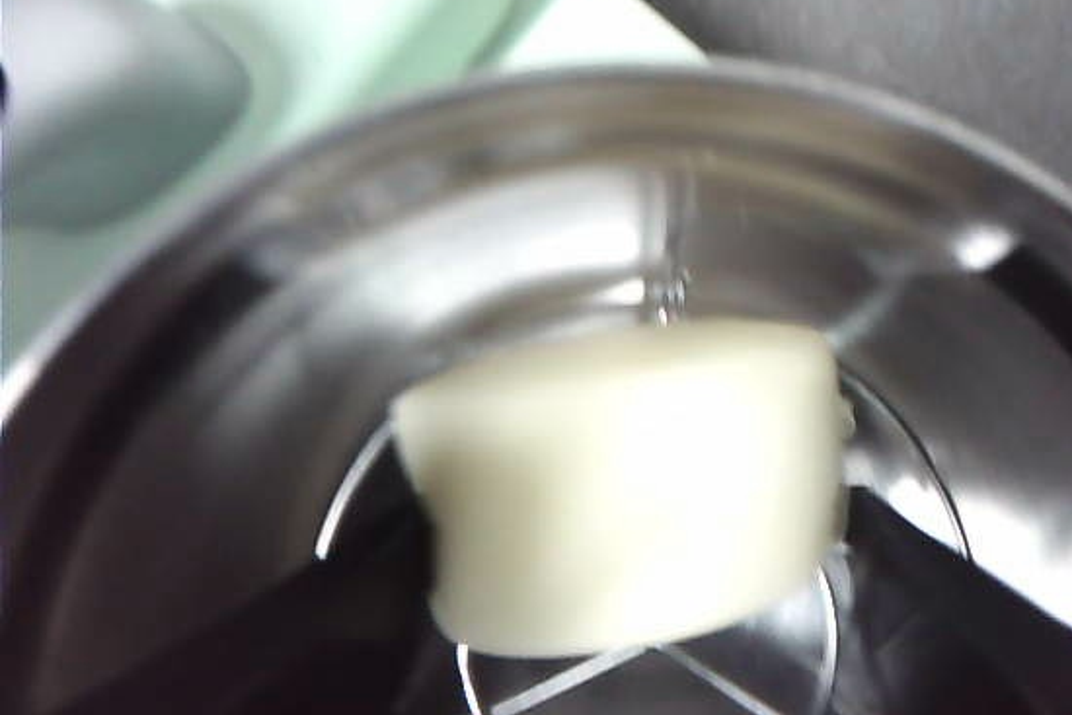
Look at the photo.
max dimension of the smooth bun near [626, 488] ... 5.3 cm
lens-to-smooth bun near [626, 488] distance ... 9.9 cm
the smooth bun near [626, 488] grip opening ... 3.6 cm
